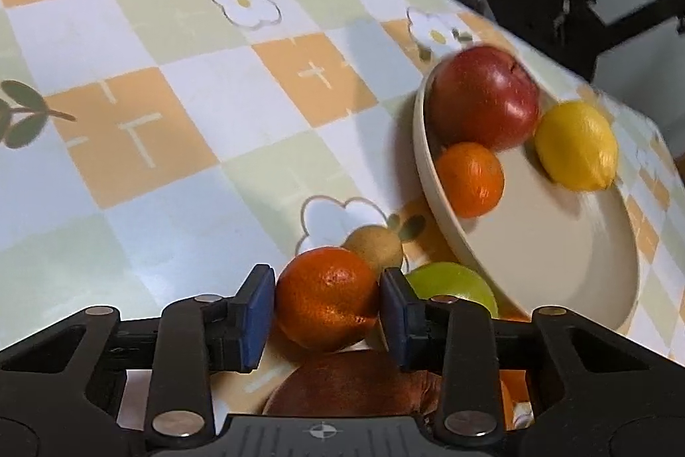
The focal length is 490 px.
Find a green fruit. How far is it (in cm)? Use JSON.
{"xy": [435, 279], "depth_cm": 17.0}
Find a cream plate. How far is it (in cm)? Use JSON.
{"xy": [550, 243], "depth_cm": 28.1}
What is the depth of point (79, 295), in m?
0.14
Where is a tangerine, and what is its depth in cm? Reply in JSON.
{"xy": [325, 291], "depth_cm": 14.0}
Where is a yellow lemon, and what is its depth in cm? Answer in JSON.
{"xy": [575, 144], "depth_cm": 28.4}
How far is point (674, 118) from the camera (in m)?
1.16
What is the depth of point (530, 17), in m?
1.16
